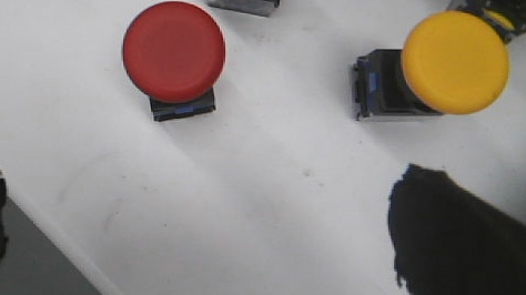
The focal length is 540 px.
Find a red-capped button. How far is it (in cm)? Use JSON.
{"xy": [173, 41], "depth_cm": 19.7}
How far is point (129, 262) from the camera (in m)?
0.253
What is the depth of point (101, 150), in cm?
26.3
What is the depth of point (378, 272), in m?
0.253
